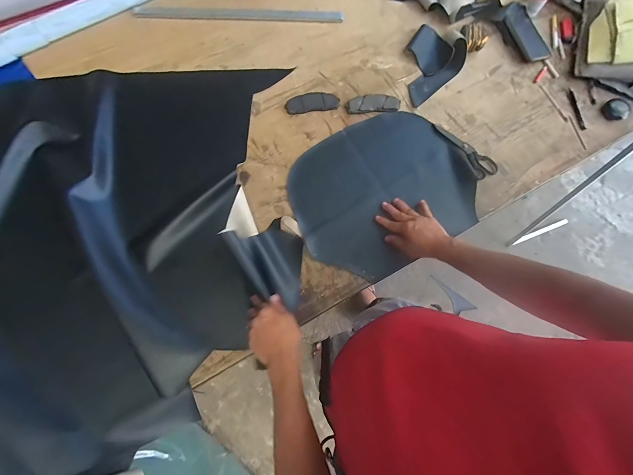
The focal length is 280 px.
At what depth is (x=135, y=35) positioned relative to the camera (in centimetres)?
79.8

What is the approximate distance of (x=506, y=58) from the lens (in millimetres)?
795

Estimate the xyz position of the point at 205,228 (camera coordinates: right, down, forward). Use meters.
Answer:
(-0.255, -0.020, 0.637)

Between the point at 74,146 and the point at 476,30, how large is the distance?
110.8 cm

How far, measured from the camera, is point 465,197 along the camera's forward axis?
0.679 meters

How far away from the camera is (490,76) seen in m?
0.781

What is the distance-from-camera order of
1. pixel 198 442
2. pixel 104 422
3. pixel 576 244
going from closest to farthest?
pixel 104 422 < pixel 198 442 < pixel 576 244

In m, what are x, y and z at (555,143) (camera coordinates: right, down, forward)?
(0.626, -0.246, 0.725)

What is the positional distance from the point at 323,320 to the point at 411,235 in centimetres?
99.0

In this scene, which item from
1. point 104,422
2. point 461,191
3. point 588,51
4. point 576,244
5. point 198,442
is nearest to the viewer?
point 104,422

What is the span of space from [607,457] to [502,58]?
3.226ft

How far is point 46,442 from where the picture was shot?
1.693 feet

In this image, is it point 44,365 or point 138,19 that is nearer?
point 44,365

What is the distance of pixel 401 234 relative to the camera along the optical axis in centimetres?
62.2

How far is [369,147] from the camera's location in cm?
72.4

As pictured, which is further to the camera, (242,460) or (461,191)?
(242,460)

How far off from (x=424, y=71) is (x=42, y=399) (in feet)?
3.890

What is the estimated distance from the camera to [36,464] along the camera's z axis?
0.509 m

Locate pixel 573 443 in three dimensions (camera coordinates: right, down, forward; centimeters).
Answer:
(14.9, 11.9, 16.0)

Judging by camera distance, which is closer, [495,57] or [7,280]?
[7,280]

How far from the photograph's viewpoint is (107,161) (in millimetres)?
678

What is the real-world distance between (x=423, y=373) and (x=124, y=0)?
1.214 metres

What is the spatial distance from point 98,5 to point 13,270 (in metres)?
0.784
